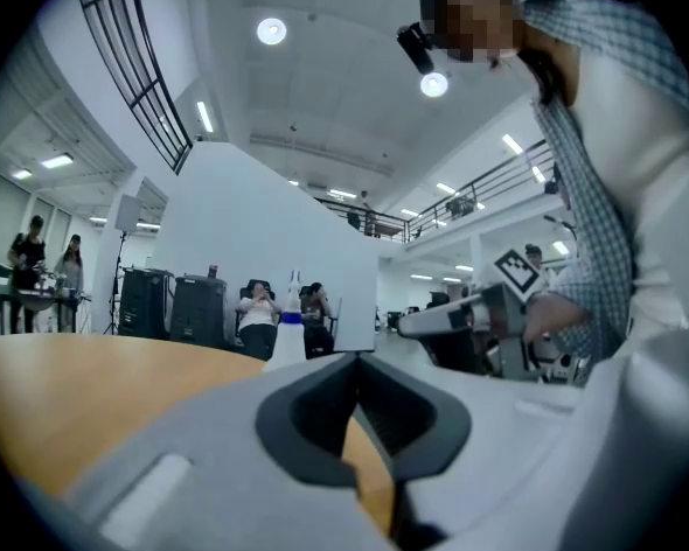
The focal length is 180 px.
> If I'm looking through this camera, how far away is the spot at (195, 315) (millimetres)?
1494
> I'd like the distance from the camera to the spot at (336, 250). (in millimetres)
2855
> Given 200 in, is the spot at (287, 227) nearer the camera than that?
yes
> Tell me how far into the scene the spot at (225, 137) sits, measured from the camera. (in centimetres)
295.0
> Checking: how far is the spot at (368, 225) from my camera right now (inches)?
181.3
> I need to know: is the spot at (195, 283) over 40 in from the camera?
yes
